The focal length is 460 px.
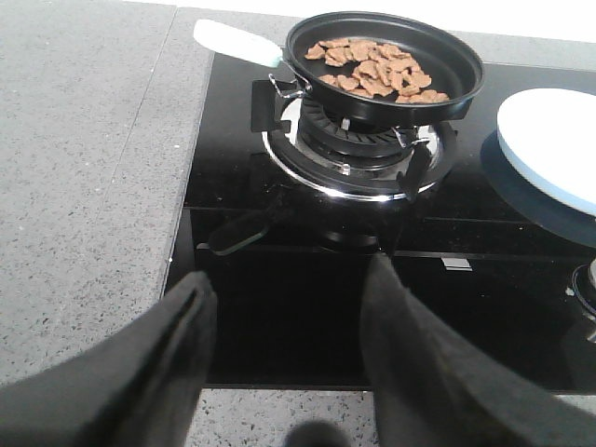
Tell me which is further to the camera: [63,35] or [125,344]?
[63,35]

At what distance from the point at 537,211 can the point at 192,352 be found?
0.375 meters

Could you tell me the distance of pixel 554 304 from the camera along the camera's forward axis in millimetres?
325

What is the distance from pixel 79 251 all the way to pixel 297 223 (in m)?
0.156

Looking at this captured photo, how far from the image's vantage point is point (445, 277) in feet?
1.092

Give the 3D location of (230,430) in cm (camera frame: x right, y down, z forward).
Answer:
(-3.7, 12.2, 24.7)

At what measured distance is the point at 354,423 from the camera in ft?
0.845

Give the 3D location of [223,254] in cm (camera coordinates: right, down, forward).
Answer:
(-5.4, 3.7, 32.6)

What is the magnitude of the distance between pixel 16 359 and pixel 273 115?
0.254m

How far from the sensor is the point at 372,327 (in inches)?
4.29

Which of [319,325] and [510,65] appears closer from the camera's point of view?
[319,325]

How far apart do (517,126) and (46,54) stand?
49.7cm

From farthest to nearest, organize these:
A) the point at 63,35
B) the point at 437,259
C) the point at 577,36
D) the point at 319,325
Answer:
1. the point at 577,36
2. the point at 63,35
3. the point at 437,259
4. the point at 319,325

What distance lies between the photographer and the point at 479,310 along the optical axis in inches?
12.40

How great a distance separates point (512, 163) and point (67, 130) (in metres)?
0.399

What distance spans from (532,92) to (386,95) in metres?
0.207

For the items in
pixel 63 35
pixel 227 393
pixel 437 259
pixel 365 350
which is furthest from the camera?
pixel 63 35

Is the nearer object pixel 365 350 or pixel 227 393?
pixel 365 350

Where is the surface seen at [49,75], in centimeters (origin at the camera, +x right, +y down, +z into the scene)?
(-25.3, -12.9, 46.8)

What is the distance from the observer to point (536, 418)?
0.201ft

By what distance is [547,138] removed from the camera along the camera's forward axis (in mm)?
463

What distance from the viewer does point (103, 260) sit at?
317 mm

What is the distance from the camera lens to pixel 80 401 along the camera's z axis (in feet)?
0.202
